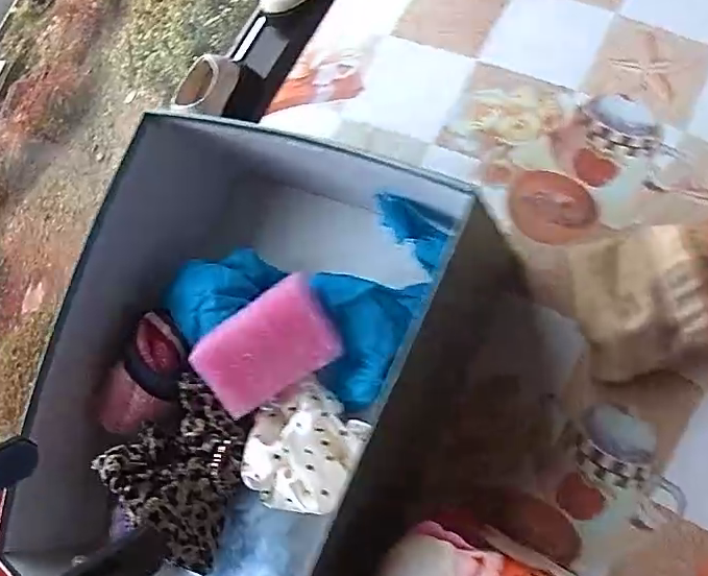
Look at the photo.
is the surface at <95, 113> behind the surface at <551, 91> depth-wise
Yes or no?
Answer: Yes
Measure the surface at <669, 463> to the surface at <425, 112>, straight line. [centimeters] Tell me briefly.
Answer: They're about 24.3cm apart.
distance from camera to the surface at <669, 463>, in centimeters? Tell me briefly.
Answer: 27.7cm.
